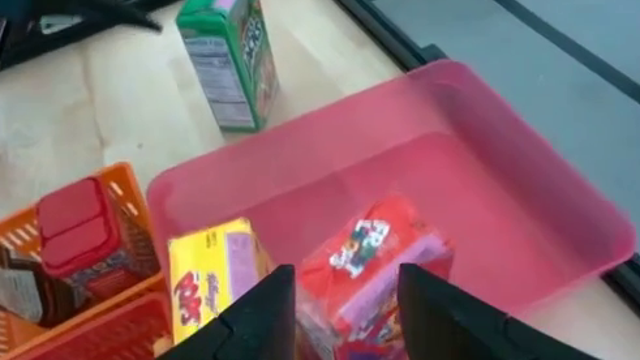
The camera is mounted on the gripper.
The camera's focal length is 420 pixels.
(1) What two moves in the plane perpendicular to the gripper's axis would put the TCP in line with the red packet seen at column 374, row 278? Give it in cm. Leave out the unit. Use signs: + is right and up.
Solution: [1.7, -3.1]
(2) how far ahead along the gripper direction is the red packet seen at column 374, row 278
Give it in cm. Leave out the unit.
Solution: 5.5
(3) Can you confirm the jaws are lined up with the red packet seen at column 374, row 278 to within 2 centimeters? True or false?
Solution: false
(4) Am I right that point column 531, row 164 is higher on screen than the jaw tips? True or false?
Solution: true
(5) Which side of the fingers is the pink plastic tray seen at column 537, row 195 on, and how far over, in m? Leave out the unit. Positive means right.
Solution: 0.151
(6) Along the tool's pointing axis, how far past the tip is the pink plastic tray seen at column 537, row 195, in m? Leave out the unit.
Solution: 0.183
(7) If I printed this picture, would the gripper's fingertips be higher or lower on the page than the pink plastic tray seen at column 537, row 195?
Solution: lower
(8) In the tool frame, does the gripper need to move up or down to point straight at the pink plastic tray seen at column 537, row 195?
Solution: down
